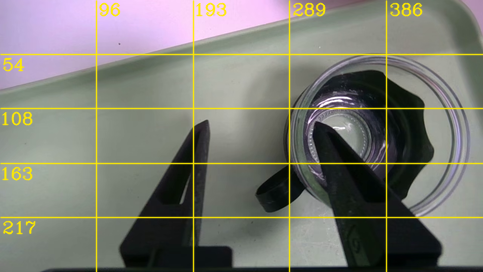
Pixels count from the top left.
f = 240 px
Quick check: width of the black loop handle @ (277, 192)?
1.8 cm.
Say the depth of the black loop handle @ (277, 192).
12.3 cm.
